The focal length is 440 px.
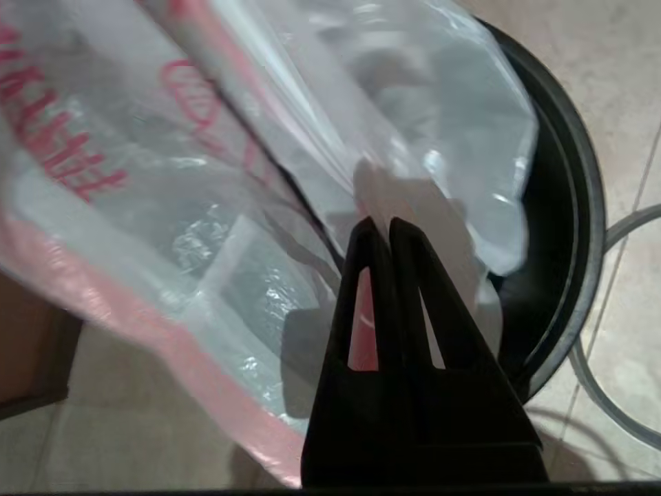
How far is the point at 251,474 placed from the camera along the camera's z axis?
0.55 m

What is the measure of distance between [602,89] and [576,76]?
30 mm

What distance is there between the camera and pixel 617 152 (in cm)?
44.2

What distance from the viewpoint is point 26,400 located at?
589 millimetres

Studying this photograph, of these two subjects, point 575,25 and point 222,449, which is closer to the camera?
point 575,25

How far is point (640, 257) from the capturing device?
16.92 inches

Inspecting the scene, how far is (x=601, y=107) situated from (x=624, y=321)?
0.22 m

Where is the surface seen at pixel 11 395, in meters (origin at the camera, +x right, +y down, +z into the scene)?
(-0.403, 0.187, 0.579)

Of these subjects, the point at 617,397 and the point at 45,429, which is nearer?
the point at 617,397

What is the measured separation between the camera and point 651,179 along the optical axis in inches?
17.00

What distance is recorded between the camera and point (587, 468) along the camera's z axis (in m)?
0.43

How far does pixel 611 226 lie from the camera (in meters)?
0.44

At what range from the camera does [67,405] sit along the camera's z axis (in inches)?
24.68

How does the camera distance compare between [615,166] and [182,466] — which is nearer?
[615,166]

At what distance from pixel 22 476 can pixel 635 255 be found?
2.713ft

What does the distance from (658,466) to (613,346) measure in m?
0.12

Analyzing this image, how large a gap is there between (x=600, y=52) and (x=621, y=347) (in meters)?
0.31

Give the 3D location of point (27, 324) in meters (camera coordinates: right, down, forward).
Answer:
(-0.374, 0.094, 0.566)

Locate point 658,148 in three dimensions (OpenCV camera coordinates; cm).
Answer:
(33.3, -10.1, 43.1)

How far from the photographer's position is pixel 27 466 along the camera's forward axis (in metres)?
0.64

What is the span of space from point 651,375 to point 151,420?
1.909 ft
